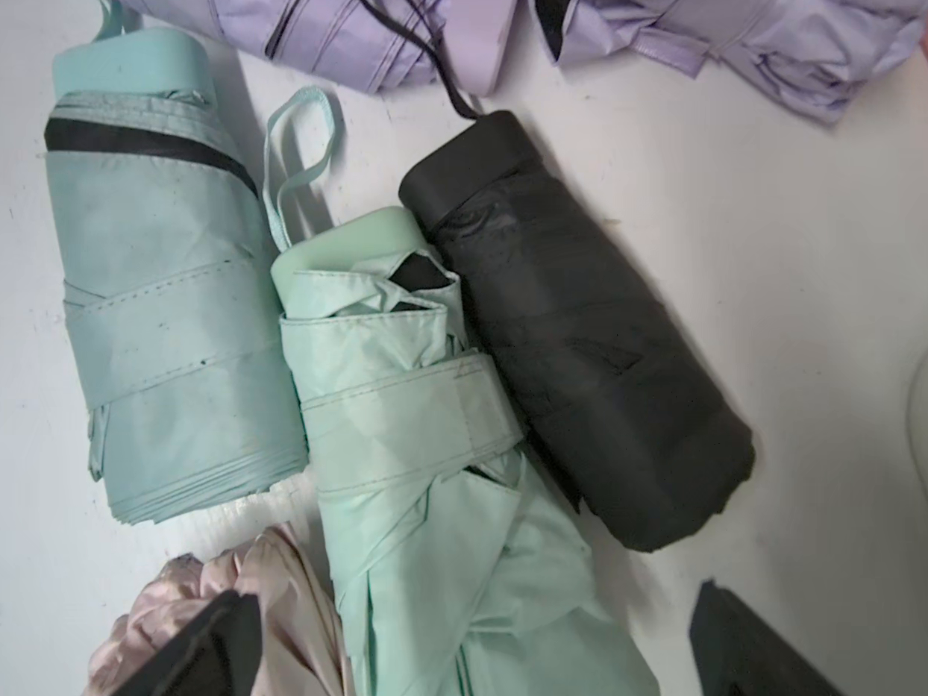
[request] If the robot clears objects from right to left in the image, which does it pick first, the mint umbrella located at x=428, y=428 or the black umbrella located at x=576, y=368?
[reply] the black umbrella
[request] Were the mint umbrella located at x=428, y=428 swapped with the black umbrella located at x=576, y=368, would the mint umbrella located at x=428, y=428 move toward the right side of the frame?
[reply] yes
